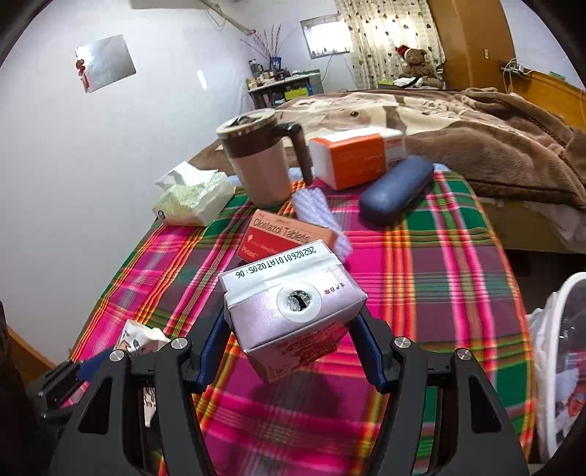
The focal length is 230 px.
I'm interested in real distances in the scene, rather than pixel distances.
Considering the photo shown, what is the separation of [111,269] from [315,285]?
139.7 centimetres

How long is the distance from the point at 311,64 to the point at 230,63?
0.92 meters

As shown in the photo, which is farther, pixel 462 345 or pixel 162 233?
pixel 162 233

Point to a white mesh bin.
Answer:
[560, 352]

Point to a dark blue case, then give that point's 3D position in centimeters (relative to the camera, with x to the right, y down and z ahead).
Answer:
[396,189], at (13.2, -6.5, 24.5)

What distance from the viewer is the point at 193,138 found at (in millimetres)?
1500

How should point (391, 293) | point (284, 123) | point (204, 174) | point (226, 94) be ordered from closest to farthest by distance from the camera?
point (391, 293) → point (284, 123) → point (204, 174) → point (226, 94)

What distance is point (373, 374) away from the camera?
0.07m

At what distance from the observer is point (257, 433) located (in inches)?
4.75

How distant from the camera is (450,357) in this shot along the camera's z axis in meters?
0.07

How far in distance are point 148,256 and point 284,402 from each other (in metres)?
0.33

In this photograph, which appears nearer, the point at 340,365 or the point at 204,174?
the point at 340,365

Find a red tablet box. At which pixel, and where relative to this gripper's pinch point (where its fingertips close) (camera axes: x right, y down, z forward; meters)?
(278, 236), offset (-0.009, -0.043, 0.091)

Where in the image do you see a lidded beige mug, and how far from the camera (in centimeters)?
(260, 161), 28.3 centimeters

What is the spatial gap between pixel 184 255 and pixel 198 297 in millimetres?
93

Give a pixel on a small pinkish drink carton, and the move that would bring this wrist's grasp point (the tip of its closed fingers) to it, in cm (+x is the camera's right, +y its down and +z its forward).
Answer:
[293,311], offset (0.1, -1.0, -4.6)

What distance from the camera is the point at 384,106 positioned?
728 millimetres

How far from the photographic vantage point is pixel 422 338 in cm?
13.9

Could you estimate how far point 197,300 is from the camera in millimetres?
236

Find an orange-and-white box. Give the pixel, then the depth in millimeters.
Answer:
(355, 157), 278 millimeters

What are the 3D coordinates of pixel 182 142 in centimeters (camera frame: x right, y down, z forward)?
(-76.8, -73.7, 141.8)

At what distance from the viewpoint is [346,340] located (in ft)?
0.53

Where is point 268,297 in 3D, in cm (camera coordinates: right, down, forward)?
(-0.7, 2.1, 8.6)
